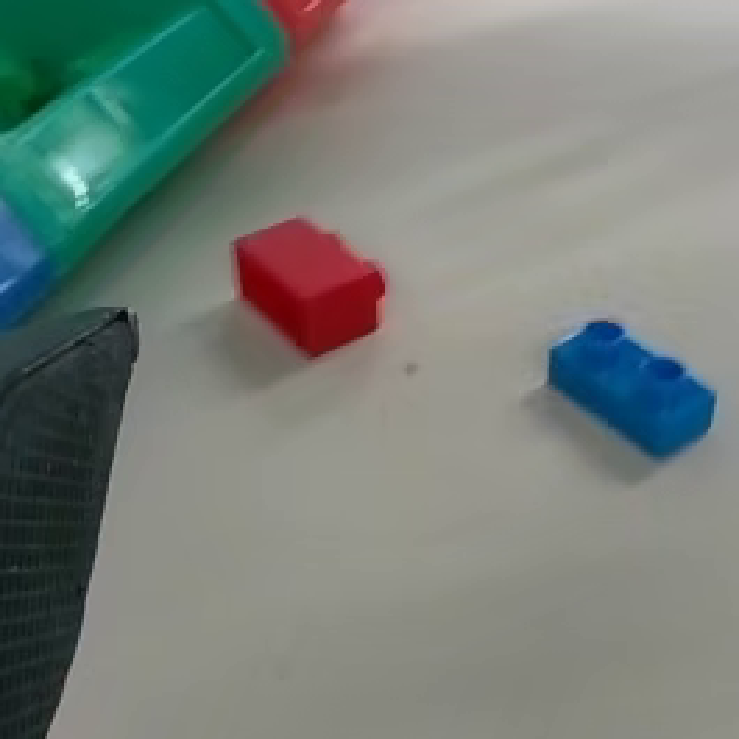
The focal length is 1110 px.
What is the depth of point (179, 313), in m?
0.245
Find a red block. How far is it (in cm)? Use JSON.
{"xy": [310, 283], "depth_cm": 22.9}
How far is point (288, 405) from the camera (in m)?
0.219
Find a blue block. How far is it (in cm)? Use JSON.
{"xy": [631, 389], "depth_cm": 20.6}
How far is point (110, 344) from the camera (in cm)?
9.4
